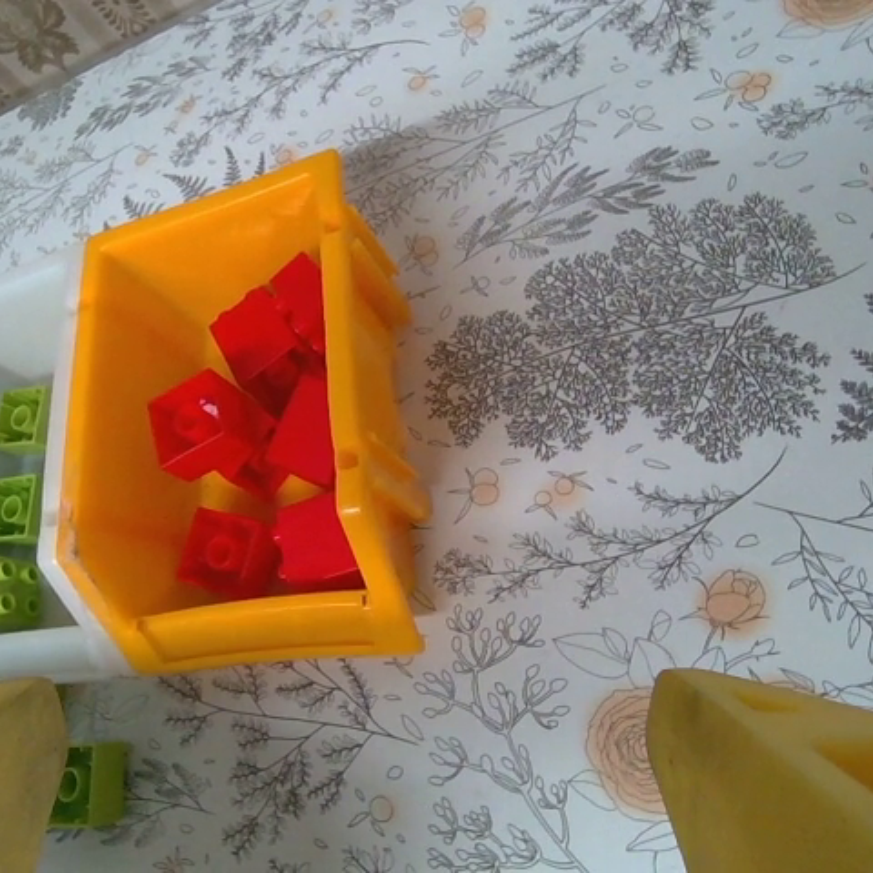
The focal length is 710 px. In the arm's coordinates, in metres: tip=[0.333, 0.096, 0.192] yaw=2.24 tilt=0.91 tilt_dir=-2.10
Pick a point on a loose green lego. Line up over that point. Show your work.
Loose green lego: at (91, 786)
Going straight down, the gripper lands at: (573, 711)
Gap right in the image ≈ -0.191 m
Gap up in the image ≈ -0.024 m
Image right, in the arm's axes = (cos(yaw), sin(yaw)) = (cos(2.24), sin(2.24)) = (-0.620, 0.784)
Image up, in the arm's axes = (-sin(yaw), cos(yaw)) = (-0.784, -0.620)
Move = gap right * image right + gap up * image up = -0.191 * (-0.620, 0.784) + (-0.024) * (-0.784, -0.620) = (0.137, -0.135) m
New position = tip + move = (0.333, 0.096) + (0.137, -0.135) = (0.470, -0.039) m
Distance to move = sqrt(0.137^2 + (-0.135)^2) = 0.192 m
Lined up before the move (within 0.02 m)? 0.192 >= 0.02, so no
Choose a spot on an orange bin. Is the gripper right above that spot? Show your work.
Orange bin: at (233, 637)
Going straight down, the gripper lands at: (573, 711)
Gap right in the image ≈ -0.112 m
Gap up in the image ≈ 0.028 m
Image right, in the arm's axes = (cos(yaw), sin(yaw)) = (cos(2.24), sin(2.24)) = (-0.620, 0.784)
Image up, in the arm's axes = (-sin(yaw), cos(yaw)) = (-0.784, -0.620)
Move = gap right * image right + gap up * image up = -0.112 * (-0.620, 0.784) + 0.028 * (-0.784, -0.620) = (0.047, -0.105) m
New position = tip + move = (0.333, 0.096) + (0.047, -0.105) = (0.380, -0.009) m
Distance to move = sqrt(0.047^2 + (-0.105)^2) = 0.115 m
Lined up (within 0.02 m)? 0.115 >= 0.02, so no
